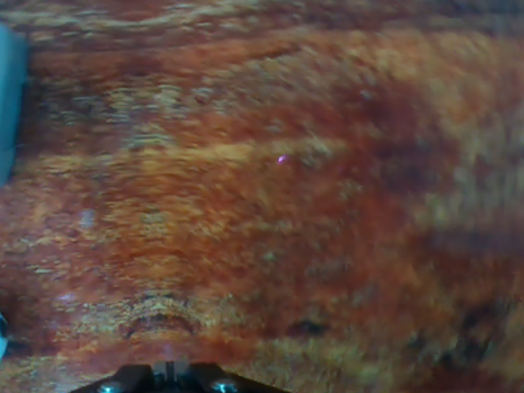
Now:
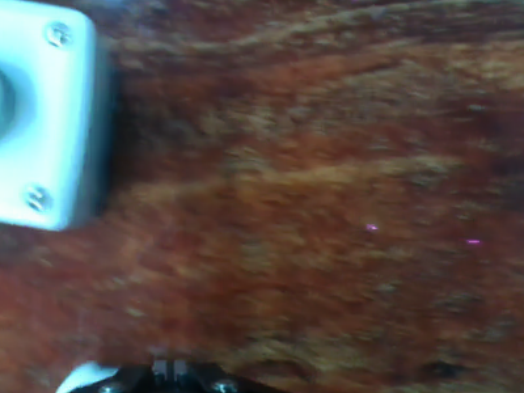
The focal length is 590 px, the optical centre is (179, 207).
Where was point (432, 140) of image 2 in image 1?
[322, 126]
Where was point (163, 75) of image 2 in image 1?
[72, 47]
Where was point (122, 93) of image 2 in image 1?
[33, 68]
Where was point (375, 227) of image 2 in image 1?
[264, 201]
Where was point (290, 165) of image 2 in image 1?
[191, 142]
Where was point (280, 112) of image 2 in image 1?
[186, 91]
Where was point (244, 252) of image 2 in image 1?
[144, 220]
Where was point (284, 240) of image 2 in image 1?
[182, 211]
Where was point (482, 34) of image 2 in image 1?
[378, 27]
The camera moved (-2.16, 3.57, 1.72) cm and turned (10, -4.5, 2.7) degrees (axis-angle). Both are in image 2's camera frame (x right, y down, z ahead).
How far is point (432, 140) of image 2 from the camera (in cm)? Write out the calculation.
In image 1: (322, 126)
Lens distortion: small
Without the rotation = (322, 126) rotated by (-10, 4.5, -2.7) degrees = (369, 221)
Disparity in y = 221 - 140 = 81 px
Pixels from centre = 221 - 207 = 14 px
Depth = (focal length * move down - pixels from centre * move ahead) / disparity = (590 * 3.57 - 14 * 1.72) / 81 = (2106.3 - 24.08) / 81 = 2082.22 / 81 = 25.7 cm
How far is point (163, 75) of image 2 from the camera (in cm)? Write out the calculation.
In image 1: (72, 47)
Lens distortion: small
Without the rotation = (72, 47) rotated by (-10, 4.5, -2.7) degrees = (117, 159)
Disparity in y = 159 - 75 = 84 px
Pixels from centre = 159 - 207 = -48 px
Depth = (focal length * move down - pixels from centre * move ahead) / disparity = (590 * 3.57 - (-48) * 1.72) / 84 = (2106.3 - (-82.56)) / 84 = 2188.86 / 84 = 26.1 cm
